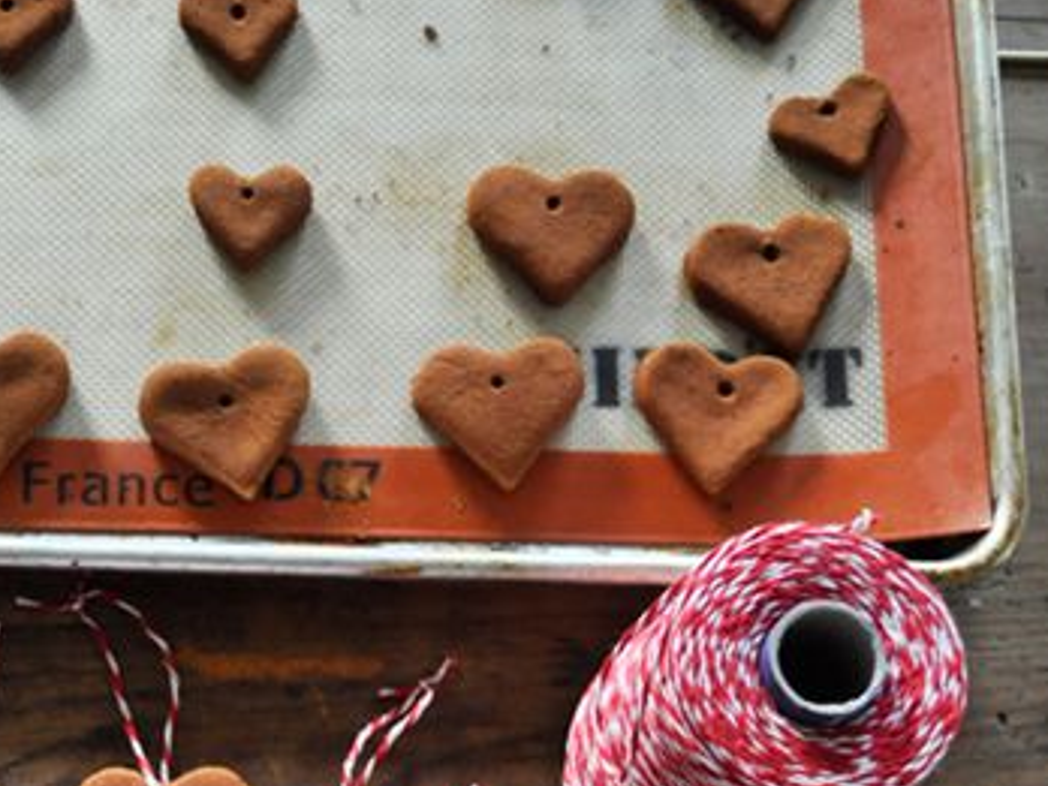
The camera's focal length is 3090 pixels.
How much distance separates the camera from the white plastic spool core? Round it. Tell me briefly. The camera is separated from the white plastic spool core by 25in.
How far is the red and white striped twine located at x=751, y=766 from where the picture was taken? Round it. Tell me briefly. The red and white striped twine located at x=751, y=766 sits 24in from the camera.
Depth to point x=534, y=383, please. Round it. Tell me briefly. The range from the camera to point x=534, y=383 is 28in.
